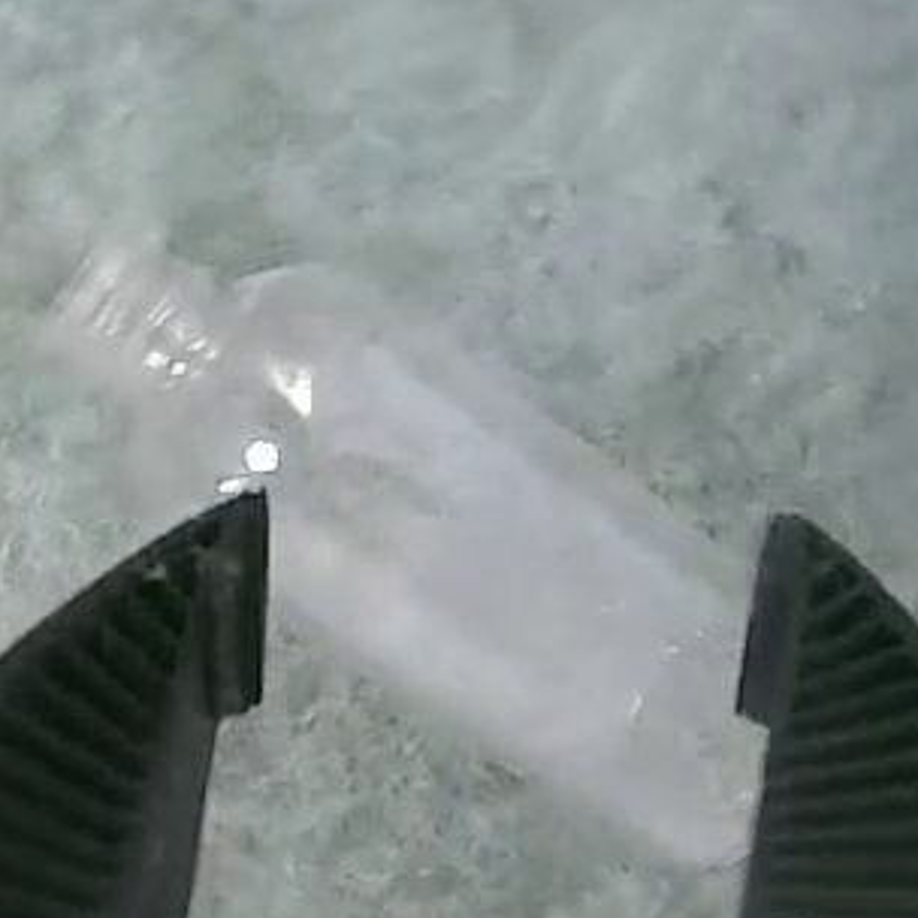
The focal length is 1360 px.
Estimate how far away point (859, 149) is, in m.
0.201
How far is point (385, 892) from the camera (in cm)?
21.8
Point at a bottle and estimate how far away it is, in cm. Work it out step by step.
Pixel: (460, 545)
Endpoints: (342, 655), (524, 406)
Size in pixels = sqrt((524 - 342)^2 + (655 - 406)^2) = 308 px
Actual size: about 4.7 cm
Depth = focal length * actual size / size in pixels = 1360 * 4.7 / 308 = 20.8 cm
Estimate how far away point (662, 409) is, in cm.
20.6
